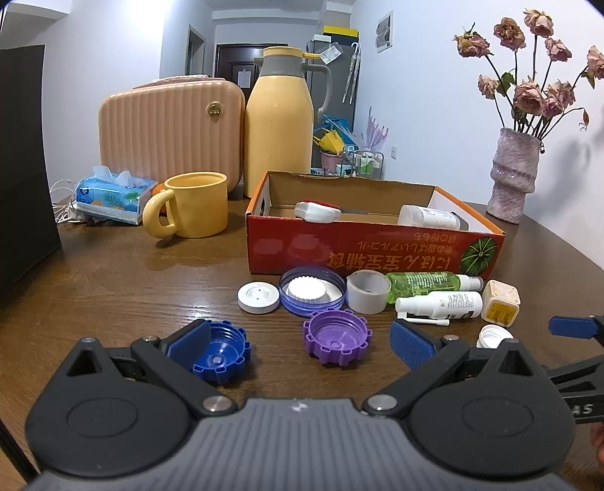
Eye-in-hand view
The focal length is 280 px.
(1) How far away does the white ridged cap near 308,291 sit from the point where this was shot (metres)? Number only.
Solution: 0.264
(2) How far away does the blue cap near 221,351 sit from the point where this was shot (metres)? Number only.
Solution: 0.207
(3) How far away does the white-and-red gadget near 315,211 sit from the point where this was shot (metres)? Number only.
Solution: 0.236
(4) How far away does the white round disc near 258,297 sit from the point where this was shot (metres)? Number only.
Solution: 0.263
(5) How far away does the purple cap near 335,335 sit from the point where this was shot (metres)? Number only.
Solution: 0.227
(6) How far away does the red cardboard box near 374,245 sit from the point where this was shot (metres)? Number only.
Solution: 0.297
